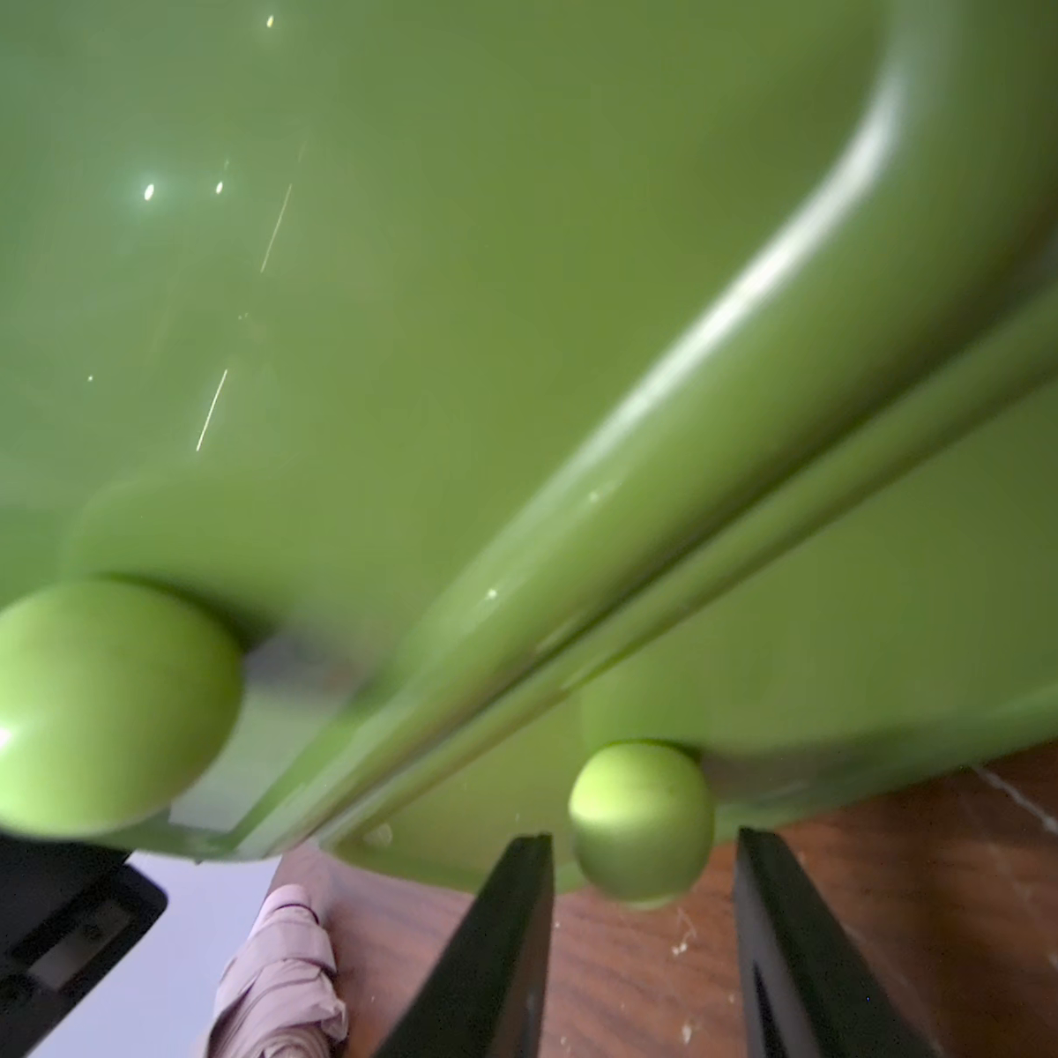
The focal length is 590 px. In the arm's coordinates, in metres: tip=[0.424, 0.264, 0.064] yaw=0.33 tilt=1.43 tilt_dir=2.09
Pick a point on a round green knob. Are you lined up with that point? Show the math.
Round green knob: pixel (58, 670)
Going straight down, the gripper lands at: (606, 868)
Gap right in the image: about 0.019 m (measured parallel to the ground, though from here the point appears left of the landing spot)
Gap up in the image: about -0.009 m (measured parallel to the ground, though from here the point appears above the landing spot)
Image right, in the arm's axes = (cos(yaw), sin(yaw)) = (cos(0.33), sin(0.33)) = (0.946, 0.324)
Image up, in the arm's axes = (-sin(yaw), cos(yaw)) = (-0.324, 0.946)
Move = gap right * image right + gap up * image up = 0.019 * (0.946, 0.324) + (-0.009) * (-0.324, 0.946) = (0.021, -0.002) m
New position = tip + move = (0.424, 0.264) + (0.021, -0.002) = (0.445, 0.262) m
Length of the move = sqrt(0.021^2 + (-0.002)^2) = 0.021 m
Lined up (within 0.02 m)? 0.021 >= 0.02, so no
